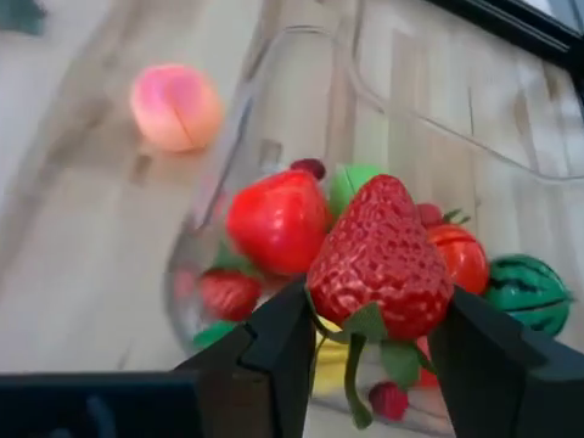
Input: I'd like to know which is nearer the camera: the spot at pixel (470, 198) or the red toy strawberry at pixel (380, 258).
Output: red toy strawberry at pixel (380, 258)
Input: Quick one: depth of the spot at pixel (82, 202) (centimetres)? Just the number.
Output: 23.5
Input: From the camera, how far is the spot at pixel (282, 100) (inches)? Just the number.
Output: 12.5
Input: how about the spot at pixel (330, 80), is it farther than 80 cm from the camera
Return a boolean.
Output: false
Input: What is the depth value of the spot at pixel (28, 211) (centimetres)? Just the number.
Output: 22.5
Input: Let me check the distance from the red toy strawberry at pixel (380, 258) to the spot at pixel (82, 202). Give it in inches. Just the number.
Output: 8.2
